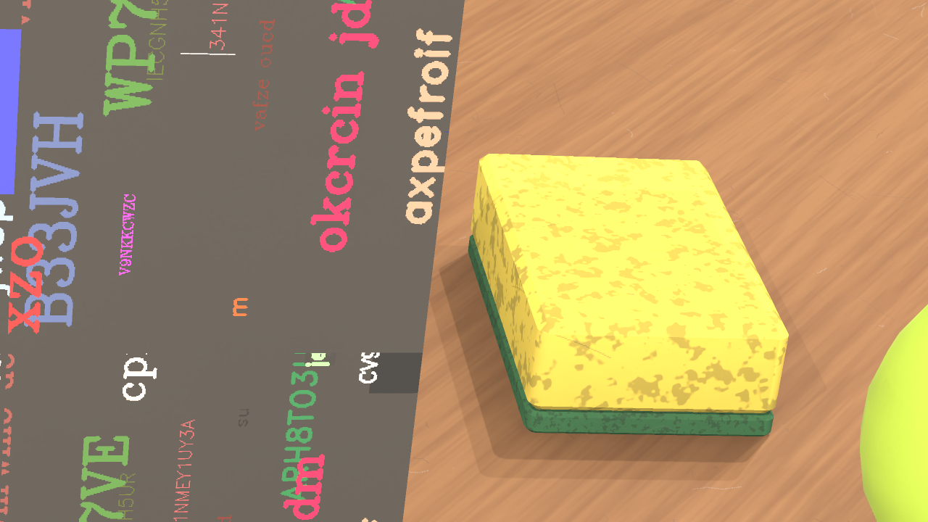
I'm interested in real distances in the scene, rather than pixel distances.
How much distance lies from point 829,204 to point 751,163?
30 mm

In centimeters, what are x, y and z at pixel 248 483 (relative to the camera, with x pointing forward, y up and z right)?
(55.3, -4.2, -4.0)

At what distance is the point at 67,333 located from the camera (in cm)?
53.1

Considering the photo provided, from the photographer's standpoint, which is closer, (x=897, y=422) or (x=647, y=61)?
(x=897, y=422)

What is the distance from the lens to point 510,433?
0.70 m

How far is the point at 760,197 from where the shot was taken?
0.84 metres

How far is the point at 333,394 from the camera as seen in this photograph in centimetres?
54.8

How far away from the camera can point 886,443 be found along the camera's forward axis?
2.077ft

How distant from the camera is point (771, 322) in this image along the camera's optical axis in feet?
2.31

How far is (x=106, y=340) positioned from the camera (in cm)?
53.3

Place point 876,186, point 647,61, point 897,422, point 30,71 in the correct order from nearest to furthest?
point 30,71, point 897,422, point 876,186, point 647,61

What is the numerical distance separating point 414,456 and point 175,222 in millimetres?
179

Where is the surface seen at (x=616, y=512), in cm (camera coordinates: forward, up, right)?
(67.8, -5.8, 3.5)

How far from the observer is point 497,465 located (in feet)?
2.27

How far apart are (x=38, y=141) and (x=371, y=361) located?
0.08 meters

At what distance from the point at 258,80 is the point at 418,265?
4.9cm

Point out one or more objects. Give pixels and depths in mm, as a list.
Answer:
- sponge (623,298): 709 mm

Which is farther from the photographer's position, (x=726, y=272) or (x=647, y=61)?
(x=647, y=61)
